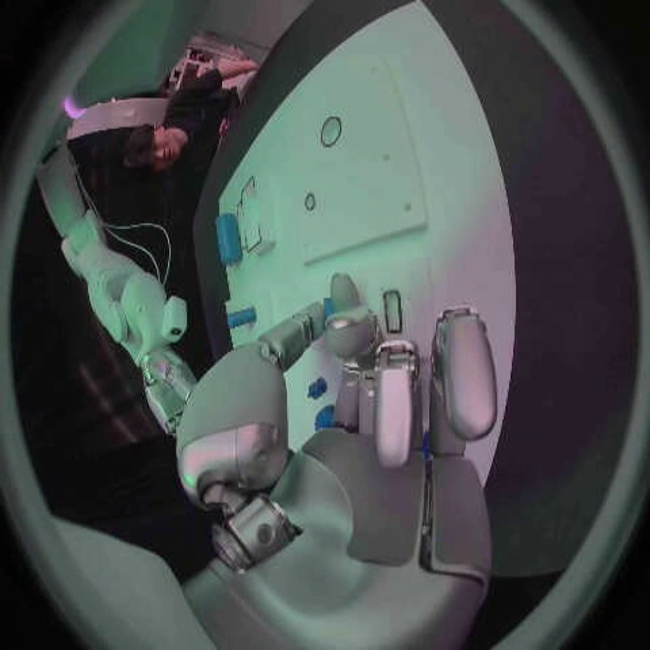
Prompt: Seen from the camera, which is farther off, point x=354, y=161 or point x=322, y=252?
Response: point x=322, y=252

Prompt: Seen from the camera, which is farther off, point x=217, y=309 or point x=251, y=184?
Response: point x=217, y=309

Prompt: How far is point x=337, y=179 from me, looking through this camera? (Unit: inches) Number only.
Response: 4.9

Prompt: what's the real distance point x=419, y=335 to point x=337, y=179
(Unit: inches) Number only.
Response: 4.3

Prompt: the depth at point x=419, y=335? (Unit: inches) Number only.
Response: 4.4

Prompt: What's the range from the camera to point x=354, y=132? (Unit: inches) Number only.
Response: 4.2

